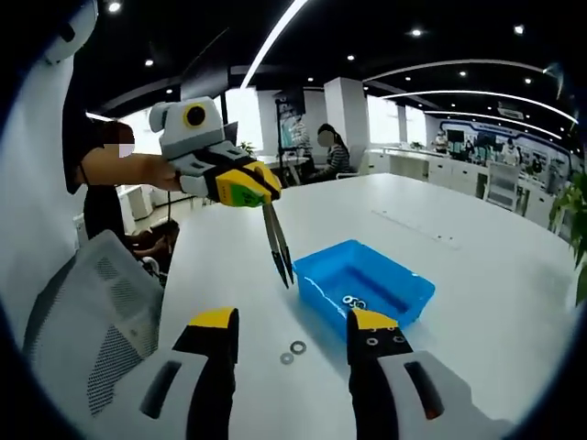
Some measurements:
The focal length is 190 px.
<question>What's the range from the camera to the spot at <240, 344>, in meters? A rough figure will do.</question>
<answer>0.20</answer>
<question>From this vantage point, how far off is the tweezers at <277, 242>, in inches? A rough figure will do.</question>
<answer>6</answer>
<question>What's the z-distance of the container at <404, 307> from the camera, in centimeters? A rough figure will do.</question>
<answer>22</answer>
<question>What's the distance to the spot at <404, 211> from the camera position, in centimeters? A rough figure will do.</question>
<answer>54</answer>
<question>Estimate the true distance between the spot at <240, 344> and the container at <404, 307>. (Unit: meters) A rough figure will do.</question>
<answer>0.22</answer>
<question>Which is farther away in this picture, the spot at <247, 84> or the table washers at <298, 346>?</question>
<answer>spot at <247, 84></answer>
